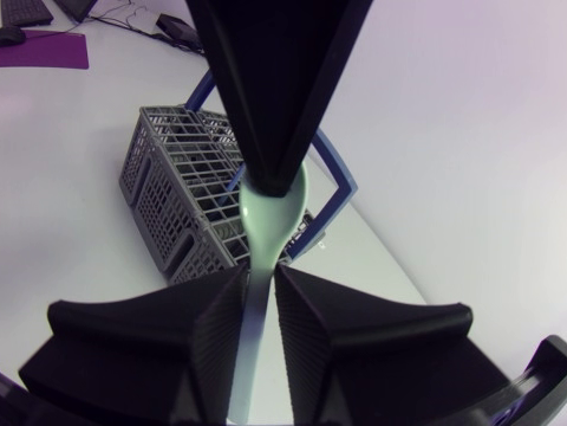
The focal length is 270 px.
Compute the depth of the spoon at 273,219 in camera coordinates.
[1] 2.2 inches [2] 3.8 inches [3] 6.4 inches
2

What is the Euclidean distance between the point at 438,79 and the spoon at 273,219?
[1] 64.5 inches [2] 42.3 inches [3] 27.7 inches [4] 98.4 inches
3

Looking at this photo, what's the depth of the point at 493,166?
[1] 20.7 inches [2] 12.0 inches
1

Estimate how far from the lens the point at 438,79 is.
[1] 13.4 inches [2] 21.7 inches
2

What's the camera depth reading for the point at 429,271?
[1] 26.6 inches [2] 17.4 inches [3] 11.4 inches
1

